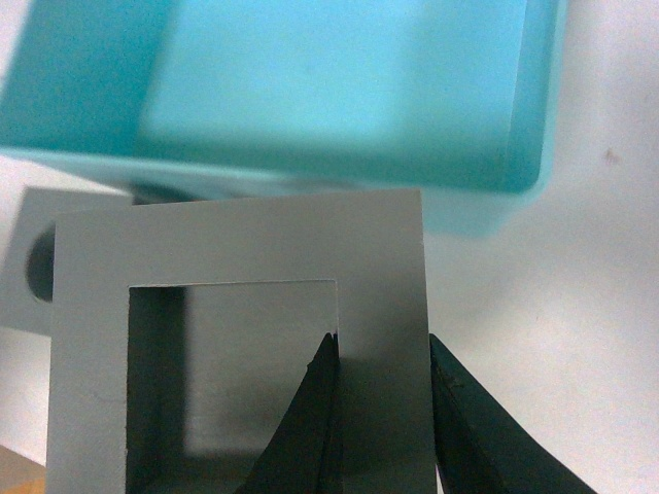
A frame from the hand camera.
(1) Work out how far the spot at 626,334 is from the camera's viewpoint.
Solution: about 23.0 centimetres
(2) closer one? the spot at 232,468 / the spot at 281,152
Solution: the spot at 232,468
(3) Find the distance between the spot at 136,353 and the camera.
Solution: about 9.8 centimetres
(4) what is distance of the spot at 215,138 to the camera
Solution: about 32.5 centimetres
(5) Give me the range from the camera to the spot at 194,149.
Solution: about 32.9 centimetres
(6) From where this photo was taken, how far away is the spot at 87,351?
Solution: about 9.6 centimetres
